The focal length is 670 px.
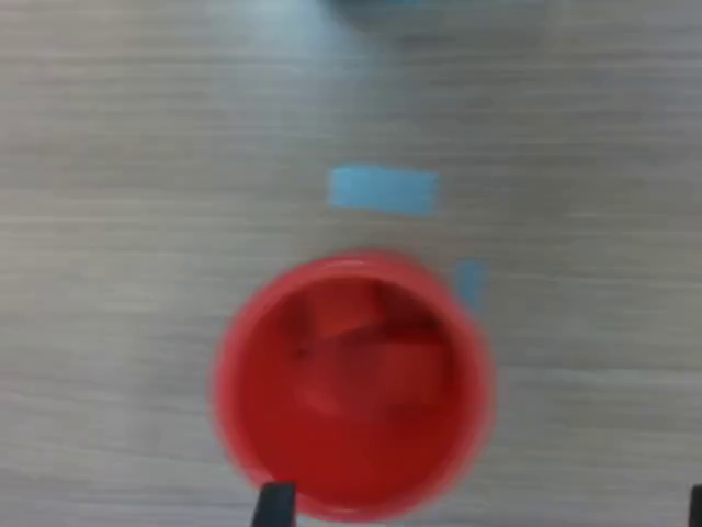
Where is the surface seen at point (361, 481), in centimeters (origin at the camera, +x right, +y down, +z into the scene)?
(0.4, 8.1, 25.3)

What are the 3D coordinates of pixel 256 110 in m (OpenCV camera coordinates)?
(-0.040, -0.065, 0.283)

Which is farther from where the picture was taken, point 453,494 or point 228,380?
point 453,494

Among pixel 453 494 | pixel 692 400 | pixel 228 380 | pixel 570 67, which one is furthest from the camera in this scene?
pixel 453 494

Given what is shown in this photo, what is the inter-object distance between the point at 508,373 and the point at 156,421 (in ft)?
0.54

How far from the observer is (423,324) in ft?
0.95

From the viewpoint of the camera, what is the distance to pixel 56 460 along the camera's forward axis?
0.33 meters

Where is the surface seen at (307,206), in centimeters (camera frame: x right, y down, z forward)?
(-1.8, -2.5, 29.0)

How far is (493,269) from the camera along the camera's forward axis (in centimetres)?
28.7

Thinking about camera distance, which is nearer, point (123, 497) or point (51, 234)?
point (51, 234)

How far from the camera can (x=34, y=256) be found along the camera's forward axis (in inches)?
12.15

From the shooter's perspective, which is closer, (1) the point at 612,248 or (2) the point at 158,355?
(1) the point at 612,248

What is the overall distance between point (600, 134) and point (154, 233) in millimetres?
194

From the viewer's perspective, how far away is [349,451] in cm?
27.5

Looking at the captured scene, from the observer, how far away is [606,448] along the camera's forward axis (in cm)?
30.0

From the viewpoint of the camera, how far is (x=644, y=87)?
0.27 meters

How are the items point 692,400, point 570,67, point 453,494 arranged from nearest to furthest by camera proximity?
point 570,67, point 692,400, point 453,494

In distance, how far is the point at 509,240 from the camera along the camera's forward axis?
0.932 feet

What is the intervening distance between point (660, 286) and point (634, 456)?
7.8 centimetres

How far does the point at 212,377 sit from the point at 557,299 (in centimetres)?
15.9

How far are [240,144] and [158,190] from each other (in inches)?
1.68

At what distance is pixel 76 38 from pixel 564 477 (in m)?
0.28

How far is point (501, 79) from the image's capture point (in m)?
0.27
